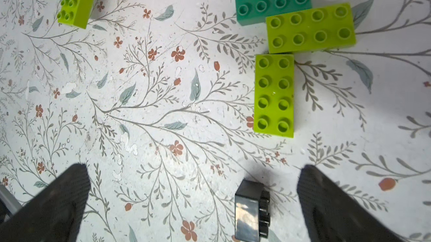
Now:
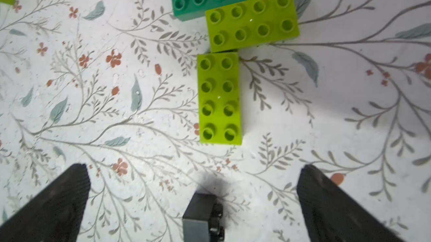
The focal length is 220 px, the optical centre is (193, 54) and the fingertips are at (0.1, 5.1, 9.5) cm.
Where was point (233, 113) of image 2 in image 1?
[288, 108]
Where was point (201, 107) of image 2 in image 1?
[257, 100]
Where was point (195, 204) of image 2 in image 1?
[243, 190]
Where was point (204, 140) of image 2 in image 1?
[258, 129]
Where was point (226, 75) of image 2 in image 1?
[282, 73]
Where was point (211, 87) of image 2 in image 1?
[268, 83]
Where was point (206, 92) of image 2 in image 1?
[263, 87]
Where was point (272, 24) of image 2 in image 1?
[329, 31]
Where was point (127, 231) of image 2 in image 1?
[178, 206]
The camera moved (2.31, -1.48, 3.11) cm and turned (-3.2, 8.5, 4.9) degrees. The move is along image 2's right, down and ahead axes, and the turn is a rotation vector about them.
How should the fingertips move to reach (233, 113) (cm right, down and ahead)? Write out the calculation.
Match in image 1: (288, 108)
Lens distortion: small
Corrected for the turn = (288, 108) rotated by (3.2, -8.5, -4.9) degrees = (254, 86)
Disparity in y = 86 - 113 = -27 px
Pixels from centre = 86 - 54 = 32 px
Depth = (focal length * move down - pixels from centre * move ahead) / disparity = (220 * (-1.48) - 32 * 3.11) / (-27) = (-325.6 - 99.52) / (-27) = -425.12 / (-27) = 15.7 cm
Right of the camera: about 2.9 cm
Down from the camera: about 4.0 cm
From the fingertips = (right, down, depth) - fingertips = (2.9, 4.0, 15.7) - (0.1, 5.1, 9.5) = (2.8, -1.1, 6.2) cm
Would the fingertips close on that exact spot? no
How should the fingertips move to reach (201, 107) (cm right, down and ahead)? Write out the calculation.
Match in image 1: (257, 100)
Lens distortion: small
Corrected for the turn = (257, 100) rotated by (3.2, -8.5, -4.9) degrees = (225, 82)
Disparity in y = 82 - 107 = -25 px
Pixels from centre = 82 - 54 = 28 px
Depth = (focal length * move down - pixels from centre * move ahead) / disparity = (220 * (-1.48) - 28 * 3.11) / (-25) = (-325.6 - 87.08) / (-25) = -412.68 / (-25) = 16.5 cm
Right of the camera: about 0.6 cm
Down from the camera: about 3.8 cm
From the fingertips = (right, down, depth) - fingertips = (0.6, 3.8, 16.5) - (0.1, 5.1, 9.5) = (0.5, -1.3, 7.0) cm
Would the fingertips close on that exact spot? no
